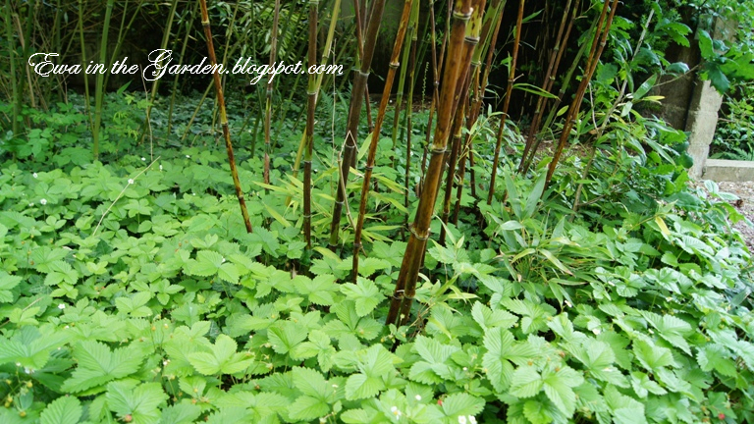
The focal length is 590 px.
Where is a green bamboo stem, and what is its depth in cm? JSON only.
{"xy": [401, 86], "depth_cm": 223.6}
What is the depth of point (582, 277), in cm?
184.9
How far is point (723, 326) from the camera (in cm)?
169.8
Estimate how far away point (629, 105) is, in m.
2.22
